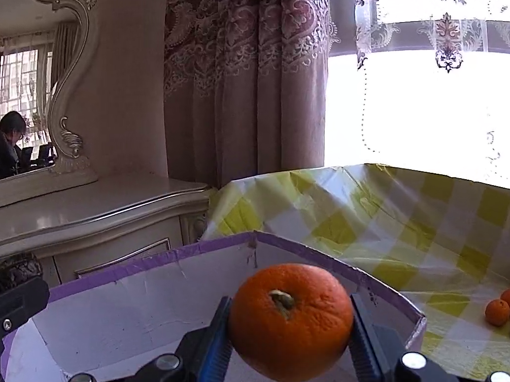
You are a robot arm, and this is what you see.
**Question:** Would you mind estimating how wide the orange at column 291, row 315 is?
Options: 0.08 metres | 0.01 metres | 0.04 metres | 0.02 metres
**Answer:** 0.04 metres

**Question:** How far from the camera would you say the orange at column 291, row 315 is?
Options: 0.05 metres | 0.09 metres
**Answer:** 0.09 metres

